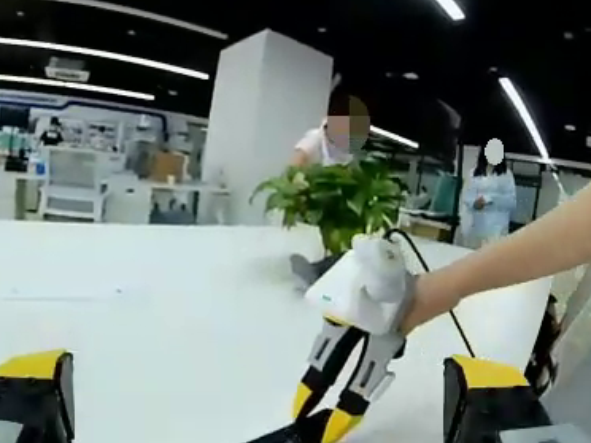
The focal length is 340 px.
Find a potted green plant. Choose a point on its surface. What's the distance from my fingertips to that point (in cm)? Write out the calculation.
Where the fingertips would meet: pixel (257, 318), depth: about 12.4 cm
Potted green plant: pixel (353, 199), depth: about 74.4 cm
Forward = object depth - fingertip depth = 74.4 - 12.4 = 62.0 cm
Right of the fingertips: about 20.6 cm
Down from the fingertips: about -2.7 cm
Distance = sqrt(forward^2 + right^2 + down^2) = sqrt(62.0^2 + 20.6^2 + (-2.7)^2) = 65.4 cm
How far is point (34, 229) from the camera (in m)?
0.810
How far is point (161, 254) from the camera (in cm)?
82.6
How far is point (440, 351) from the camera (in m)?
0.456
